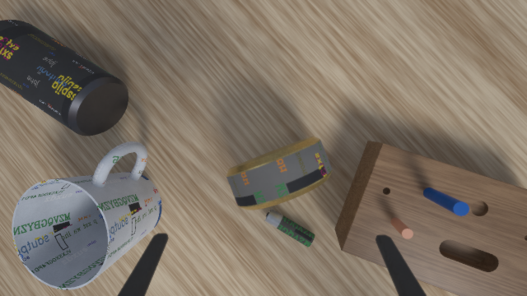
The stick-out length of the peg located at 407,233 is 2.3 cm.
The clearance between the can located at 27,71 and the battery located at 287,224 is 19.0 cm.
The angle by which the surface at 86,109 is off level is 90 deg.
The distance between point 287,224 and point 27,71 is 27.3 cm.
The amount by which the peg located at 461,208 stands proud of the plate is 4.0 cm.
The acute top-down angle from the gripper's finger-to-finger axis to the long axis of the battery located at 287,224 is 29 deg.
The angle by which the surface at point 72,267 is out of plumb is 5 deg.
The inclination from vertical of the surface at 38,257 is 4 deg.
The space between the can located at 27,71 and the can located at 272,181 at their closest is 14.0 cm.
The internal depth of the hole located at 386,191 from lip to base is 0.7 cm.
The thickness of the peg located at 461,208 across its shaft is 0.9 cm.
